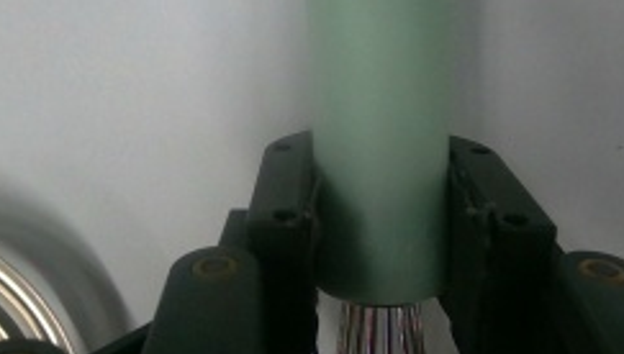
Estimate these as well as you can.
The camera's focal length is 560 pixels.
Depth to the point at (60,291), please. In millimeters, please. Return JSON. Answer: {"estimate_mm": 119}
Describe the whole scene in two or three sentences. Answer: A dark gripper holds a smooth, pale green cylinder upright between its two jaws, with a bundle of thin, shiny strands coming out of the cylinder's lower end. The background is a plain, light grey surface. Part of a shiny, rounded object with curved rims shows in the bottom-left corner.
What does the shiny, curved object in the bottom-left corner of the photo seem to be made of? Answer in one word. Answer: Metal
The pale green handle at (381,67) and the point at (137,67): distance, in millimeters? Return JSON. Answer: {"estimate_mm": 54}
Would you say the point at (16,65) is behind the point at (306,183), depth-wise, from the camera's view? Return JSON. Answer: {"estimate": true}
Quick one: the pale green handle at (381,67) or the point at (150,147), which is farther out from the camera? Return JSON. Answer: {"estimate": "point at (150,147)"}
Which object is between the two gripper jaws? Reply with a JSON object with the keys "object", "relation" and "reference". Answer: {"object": "pale green cylinder", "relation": "between", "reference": "gripper jaws"}
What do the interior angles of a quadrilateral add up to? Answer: 360 degrees
